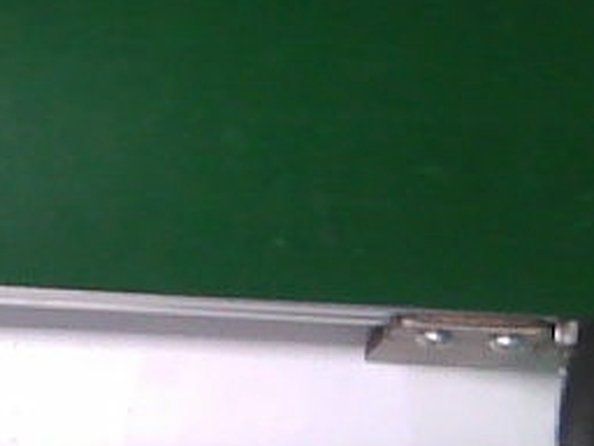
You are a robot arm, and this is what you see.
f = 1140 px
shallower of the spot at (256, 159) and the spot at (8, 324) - the spot at (256, 159)
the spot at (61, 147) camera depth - 254 mm
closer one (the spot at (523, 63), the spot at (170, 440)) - the spot at (523, 63)
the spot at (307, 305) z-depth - 253 mm
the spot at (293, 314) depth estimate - 256 mm
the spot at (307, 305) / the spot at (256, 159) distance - 34 mm
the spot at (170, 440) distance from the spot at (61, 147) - 96 mm
